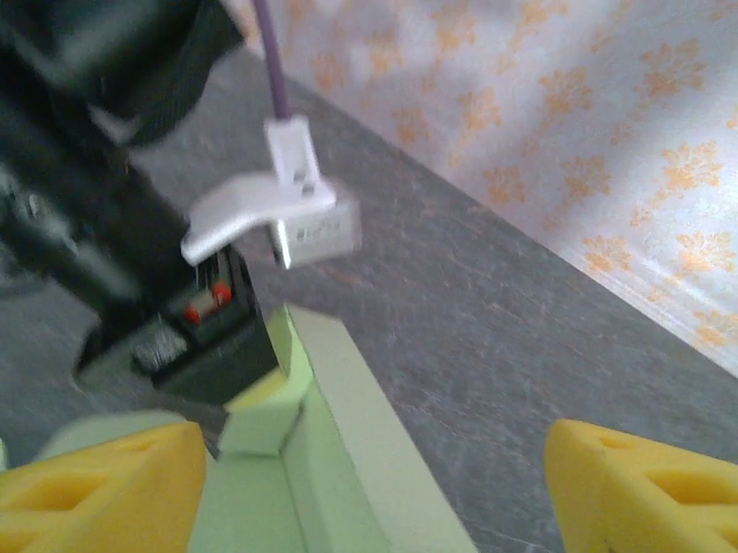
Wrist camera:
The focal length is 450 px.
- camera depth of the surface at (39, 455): 247 mm
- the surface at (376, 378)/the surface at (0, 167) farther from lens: the surface at (376, 378)
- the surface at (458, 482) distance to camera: 315 mm
